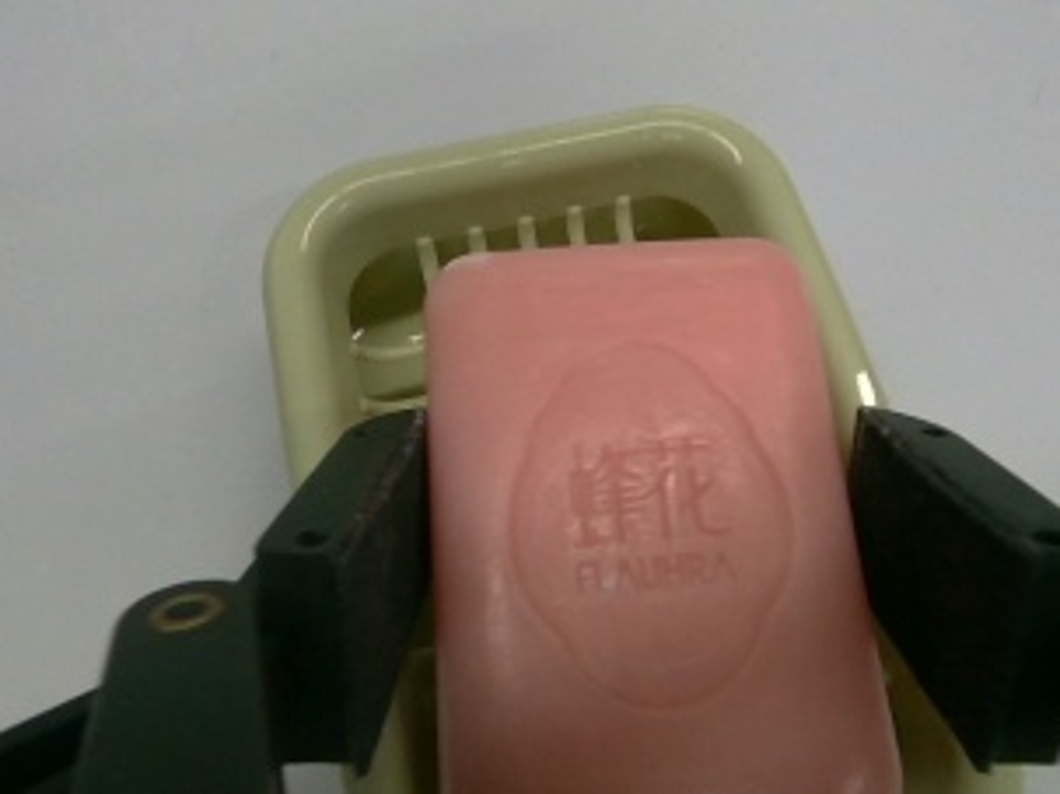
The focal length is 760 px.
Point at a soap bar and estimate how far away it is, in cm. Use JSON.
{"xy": [659, 526], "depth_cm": 7.6}
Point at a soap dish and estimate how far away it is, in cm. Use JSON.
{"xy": [327, 264], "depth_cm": 11.7}
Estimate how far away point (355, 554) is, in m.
0.07
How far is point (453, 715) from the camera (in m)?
0.07
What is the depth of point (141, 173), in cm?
15.3
